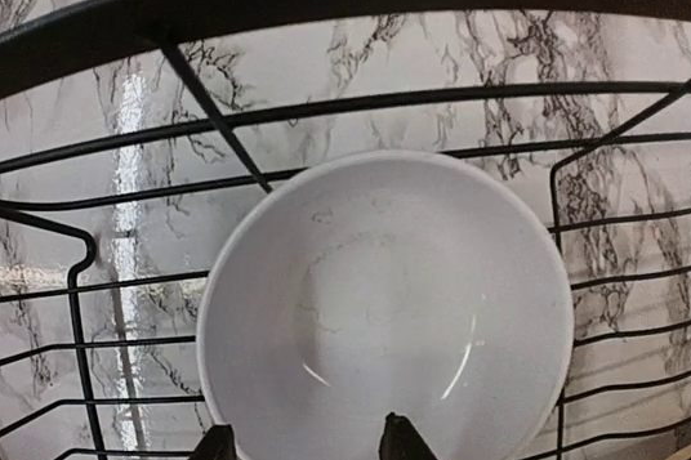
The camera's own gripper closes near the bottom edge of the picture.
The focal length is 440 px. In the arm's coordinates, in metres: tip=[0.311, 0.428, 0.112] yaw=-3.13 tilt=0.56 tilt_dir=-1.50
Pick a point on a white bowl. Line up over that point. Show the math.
White bowl: pixel (392, 282)
Spot straight below the gripper: (311, 373)
Gap right in the image ~ 0.030 m
Gap up in the image ~ 0.035 m
Image right, in the arm's axes = (cos(yaw), sin(yaw)) = (cos(-3.13), sin(-3.13)) = (-1.000, -0.012)
Image up, in the arm's axes = (-sin(yaw), cos(yaw)) = (0.012, -1.000)
Move = gap right * image right + gap up * image up = 0.030 * (-1.000, -0.012) + 0.035 * (0.012, -1.000) = (-0.030, -0.035) m
New position = tip + move = (0.311, 0.428) + (-0.030, -0.035) = (0.281, 0.393) m
Length of the move = sqrt((-0.030)**2 + (-0.035)**2) = 0.046 m
Lined up to begin with (within 0.02 m)? 0.046 >= 0.02, so no
